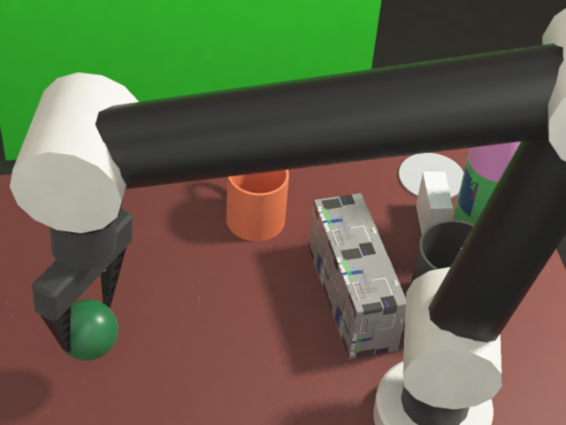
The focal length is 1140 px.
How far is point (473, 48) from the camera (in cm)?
320.3
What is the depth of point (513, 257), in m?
1.027
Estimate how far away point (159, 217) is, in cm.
147.8
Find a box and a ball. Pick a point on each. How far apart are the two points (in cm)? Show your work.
Box: pixel (356, 276), depth ≈ 131.0 cm
Ball: pixel (91, 329), depth ≈ 120.4 cm
Gap in the image plane ≈ 29.2 cm
Depth gap = 131.0 − 120.4 = 10.6 cm
Distance = √(gap in the image plane² + depth gap²) = √(29.2² + 10.6²) = 31.1 cm
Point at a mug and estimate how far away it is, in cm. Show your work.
Pixel: (257, 208)
Edges: (226, 205), (286, 205)
Size in pixels = 286 − 226 = 60 px
Actual size ≈ 7.5 cm
Depth = focal length × actual size ÷ size in pixels = 1140 × 7.5 ÷ 60 = 142.5 cm
